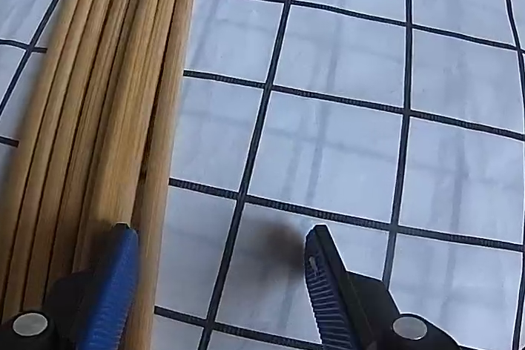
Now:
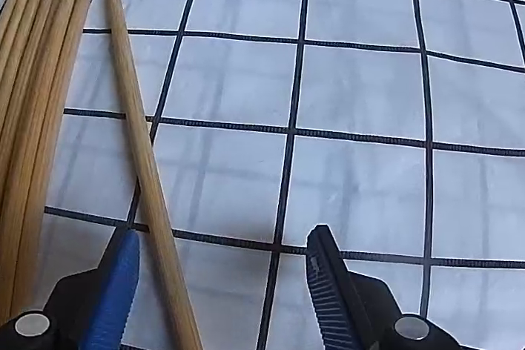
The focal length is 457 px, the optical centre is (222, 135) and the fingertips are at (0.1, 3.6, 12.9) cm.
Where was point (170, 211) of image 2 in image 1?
[286, 186]
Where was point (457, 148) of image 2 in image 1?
out of view
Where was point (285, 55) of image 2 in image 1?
[394, 36]
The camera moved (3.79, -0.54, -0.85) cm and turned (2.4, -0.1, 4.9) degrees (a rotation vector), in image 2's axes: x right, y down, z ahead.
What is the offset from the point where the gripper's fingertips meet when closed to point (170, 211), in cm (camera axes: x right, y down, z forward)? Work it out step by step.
In image 1: (286, 186)
Lens distortion: small
Without the rotation = (286, 186) rotated by (-2.4, 0.1, -4.9) degrees = (292, 200)
Parallax in x = 292 - 170 = 122 px
Pixels from centre = 292 - 222 = 70 px
Depth = (focal length * move right - pixels from centre * move ahead) / parallax = (457 * 3.79 - 70 * (-0.85)) / 122 = (1732.03 - (-59.5)) / 122 = 1791.53 / 122 = 14.7 cm
Right of the camera = (x - centre x) * depth / focal length = (170 - 222) * 14.7 / 457 = -1.7 cm
Down from the camera = (y - centre y) * depth / focal length = (211 - 135) * 14.7 / 457 = 2.4 cm
Offset = (right, down, depth) - fingertips = (-1.7, 2.4, 14.7) - (0.1, 3.6, 12.9) = (-1.8, -1.2, 1.8) cm
If I closed now, would that point be between the fingertips? no
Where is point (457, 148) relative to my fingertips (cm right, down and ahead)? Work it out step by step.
In image 1: out of view, so can't triangulate
Estimated depth ~ 14.1 cm
Right of the camera ~ 8.0 cm
Down from the camera ~ 0.4 cm
Offset = (right, down, depth) - fingertips = (8.0, 0.4, 14.1) - (0.1, 3.6, 12.9) = (7.9, -3.2, 1.2) cm
If I closed now, would that point be between the fingertips? no
